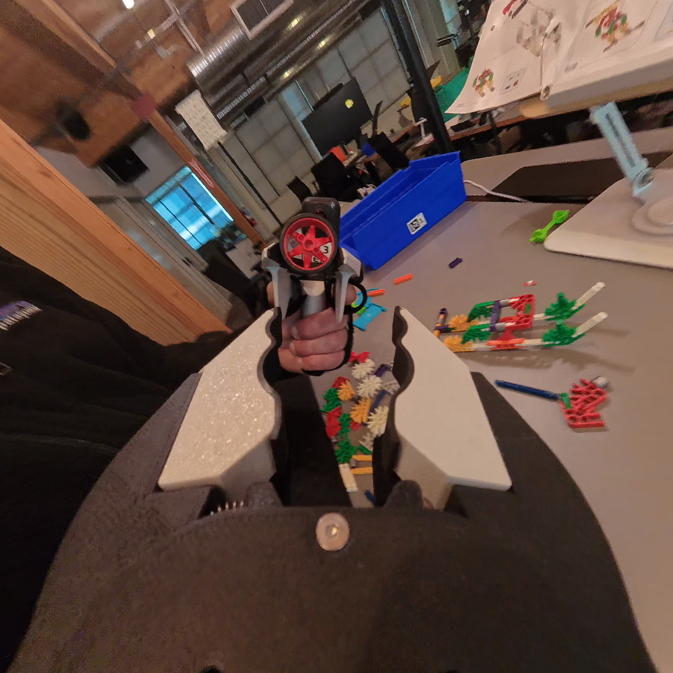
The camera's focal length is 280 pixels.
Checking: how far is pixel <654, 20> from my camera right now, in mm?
235 millimeters
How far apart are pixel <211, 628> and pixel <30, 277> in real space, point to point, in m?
0.36 meters
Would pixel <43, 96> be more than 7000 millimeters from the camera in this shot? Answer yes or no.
no
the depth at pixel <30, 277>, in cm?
26 centimeters
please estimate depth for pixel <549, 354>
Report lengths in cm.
29 centimeters
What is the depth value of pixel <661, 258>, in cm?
29 centimeters
